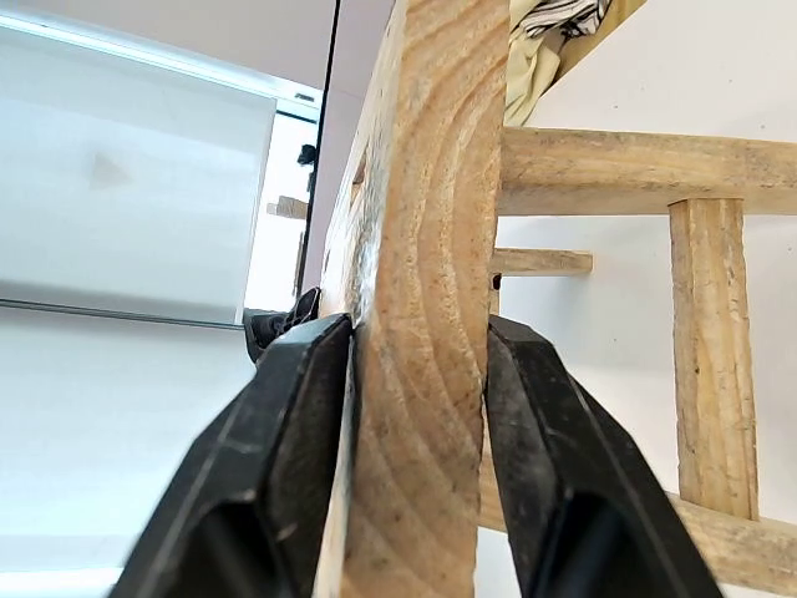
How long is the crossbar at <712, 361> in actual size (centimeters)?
9.0
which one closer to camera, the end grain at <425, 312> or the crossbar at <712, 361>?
end grain
